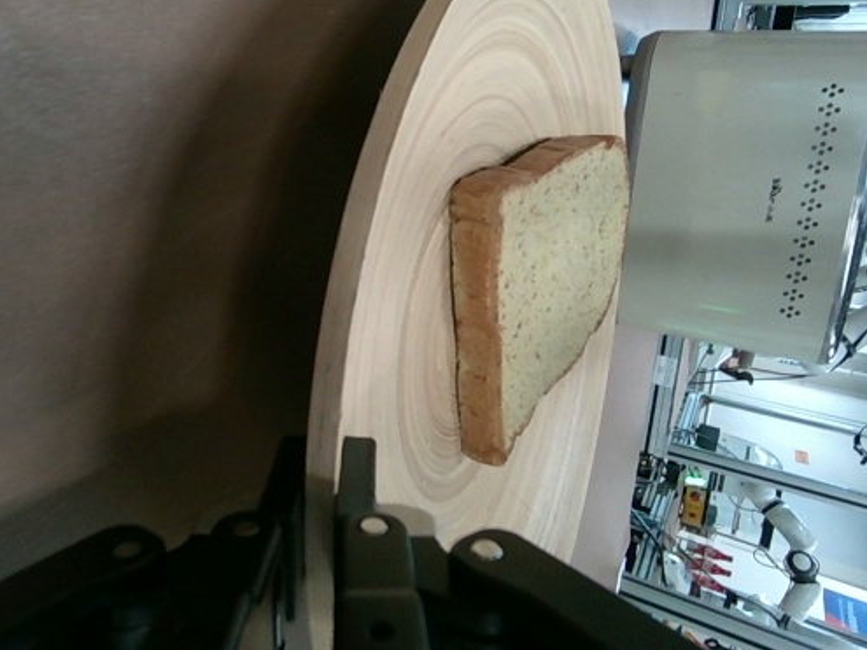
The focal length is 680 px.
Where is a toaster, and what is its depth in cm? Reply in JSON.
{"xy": [757, 188], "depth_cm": 46.9}
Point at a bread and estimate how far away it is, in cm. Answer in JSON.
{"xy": [538, 284], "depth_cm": 23.9}
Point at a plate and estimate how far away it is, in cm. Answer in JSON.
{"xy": [415, 260], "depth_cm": 19.0}
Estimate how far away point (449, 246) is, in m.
0.213
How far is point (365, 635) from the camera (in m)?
0.085
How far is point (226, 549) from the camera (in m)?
0.112
